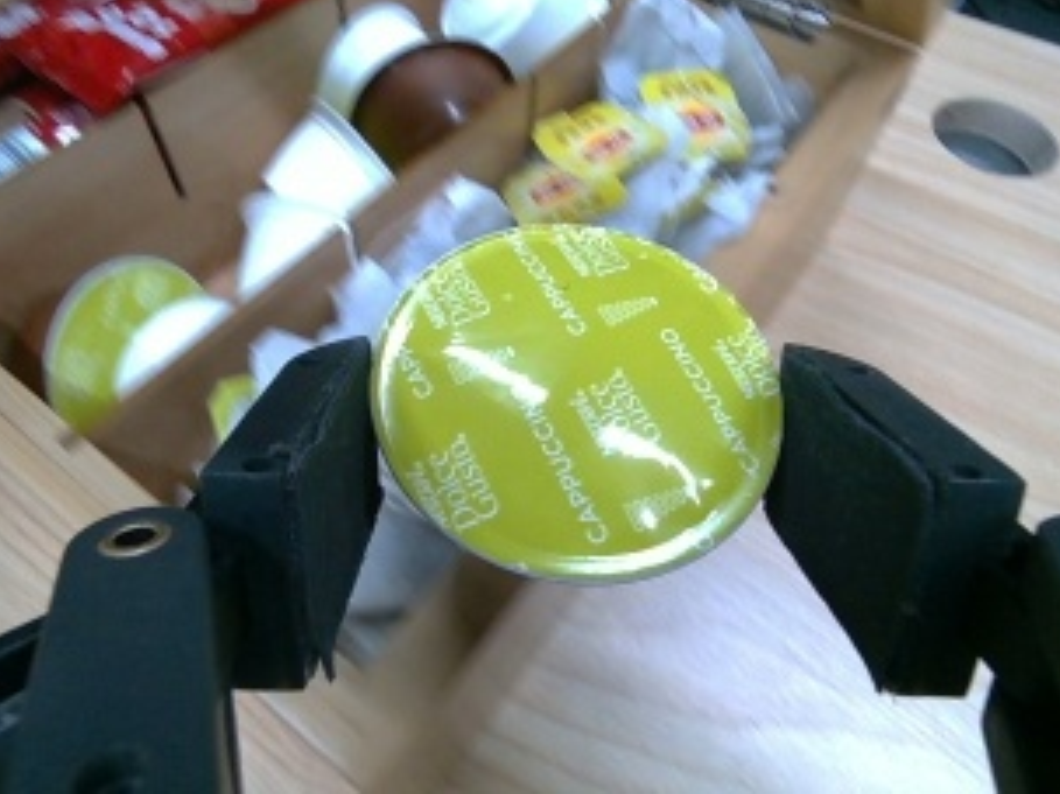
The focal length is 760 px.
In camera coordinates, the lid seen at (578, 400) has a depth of 3.3 inches.
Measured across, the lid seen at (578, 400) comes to 1.8 inches.
